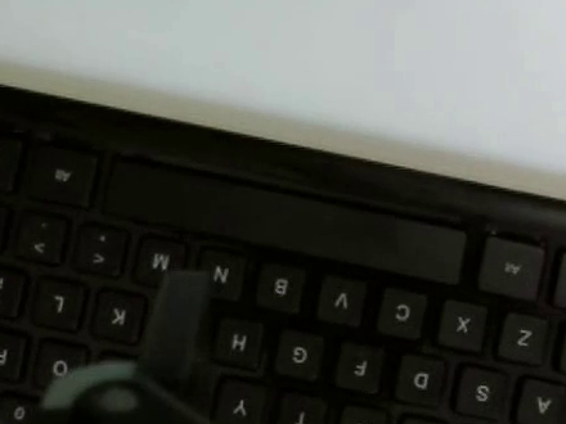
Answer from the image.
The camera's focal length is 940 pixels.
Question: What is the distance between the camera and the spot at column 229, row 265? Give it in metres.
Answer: ~0.291 m

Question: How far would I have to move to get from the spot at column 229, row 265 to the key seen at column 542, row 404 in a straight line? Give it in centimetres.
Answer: ~10.4 cm

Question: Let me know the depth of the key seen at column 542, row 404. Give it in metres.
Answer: ~0.288 m

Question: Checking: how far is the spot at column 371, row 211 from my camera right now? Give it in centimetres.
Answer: ~29.3 cm

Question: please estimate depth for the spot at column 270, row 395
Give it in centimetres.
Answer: ~29.4 cm

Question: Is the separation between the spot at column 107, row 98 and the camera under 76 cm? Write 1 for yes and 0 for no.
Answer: 1

